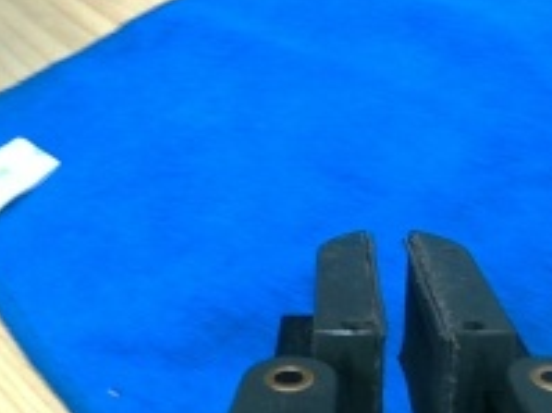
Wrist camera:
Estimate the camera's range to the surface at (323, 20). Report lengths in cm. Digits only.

23.7

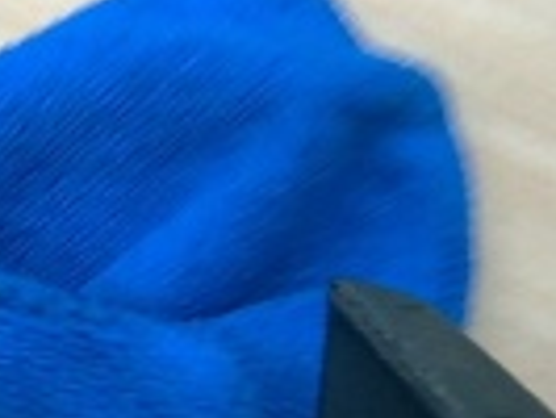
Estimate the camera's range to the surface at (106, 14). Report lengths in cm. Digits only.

15.7

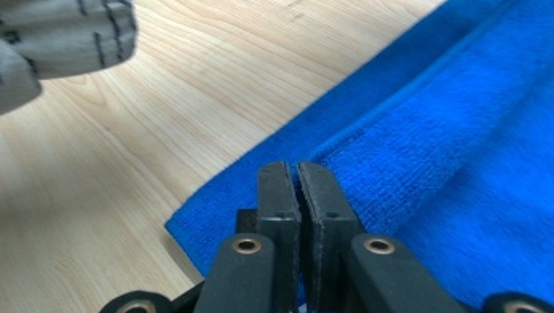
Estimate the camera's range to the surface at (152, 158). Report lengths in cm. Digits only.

20.9

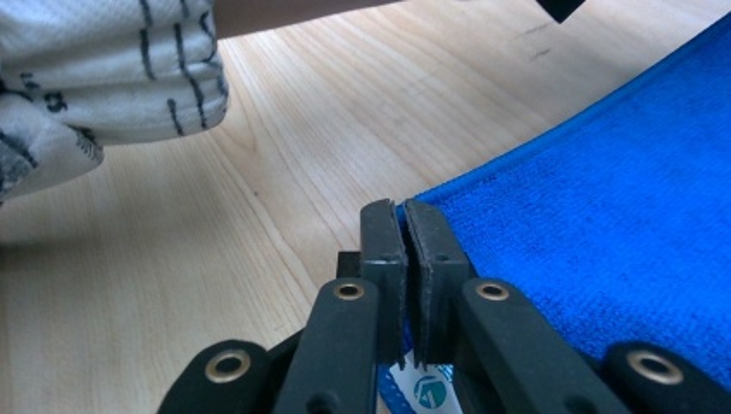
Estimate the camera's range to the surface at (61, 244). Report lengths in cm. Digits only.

16.6

